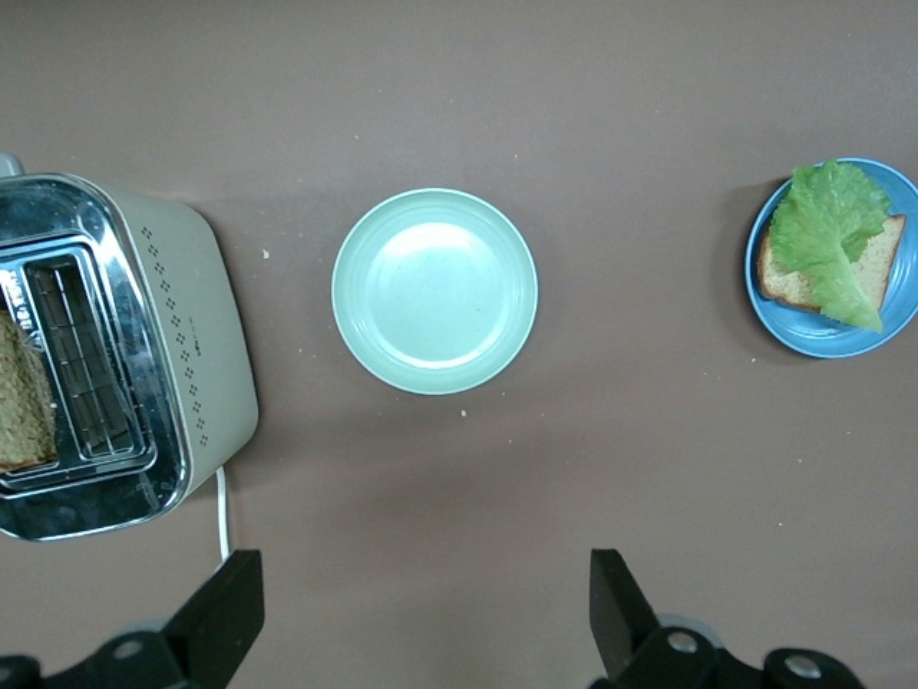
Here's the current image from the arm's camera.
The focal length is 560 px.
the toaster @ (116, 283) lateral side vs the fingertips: Left
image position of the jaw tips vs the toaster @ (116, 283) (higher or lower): Lower
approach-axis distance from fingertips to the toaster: 21.3 centimetres
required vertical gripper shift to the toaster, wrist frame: Up 8.9 centimetres
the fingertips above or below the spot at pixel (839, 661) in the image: Above
